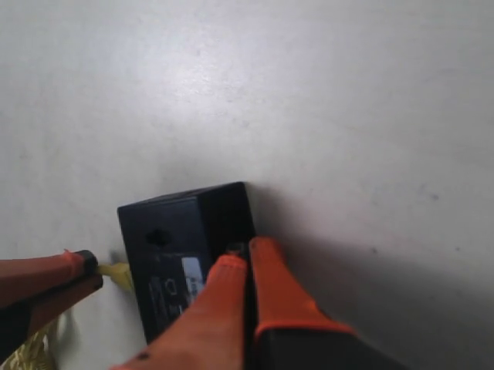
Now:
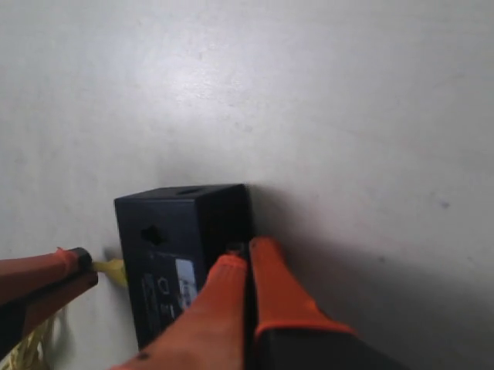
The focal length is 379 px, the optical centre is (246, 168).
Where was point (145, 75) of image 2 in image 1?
[145, 72]
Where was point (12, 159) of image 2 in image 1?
[17, 155]
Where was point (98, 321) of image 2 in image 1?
[102, 315]
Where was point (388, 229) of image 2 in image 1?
[383, 224]
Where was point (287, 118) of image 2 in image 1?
[284, 114]
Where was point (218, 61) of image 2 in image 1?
[216, 57]
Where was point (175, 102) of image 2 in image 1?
[174, 99]
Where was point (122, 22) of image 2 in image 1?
[122, 19]
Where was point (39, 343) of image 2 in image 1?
[45, 336]
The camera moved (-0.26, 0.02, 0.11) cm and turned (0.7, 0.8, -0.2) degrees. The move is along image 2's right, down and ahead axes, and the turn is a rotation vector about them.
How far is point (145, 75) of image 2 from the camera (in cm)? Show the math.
In image 1: (145, 72)
Lens distortion: small
Corrected for the turn = (145, 72) rotated by (-0.7, -0.8, 0.2) degrees = (140, 76)
Disparity in x = 140 - 145 = -5 px, too small to triangulate
Estimated depth: about 15.8 cm
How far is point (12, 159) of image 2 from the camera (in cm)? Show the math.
In image 1: (17, 155)
Lens distortion: small
Corrected for the turn = (17, 155) rotated by (-0.7, -0.8, 0.2) degrees = (10, 159)
Disparity in x = 10 - 12 = -2 px, too small to triangulate
Estimated depth: about 27.0 cm
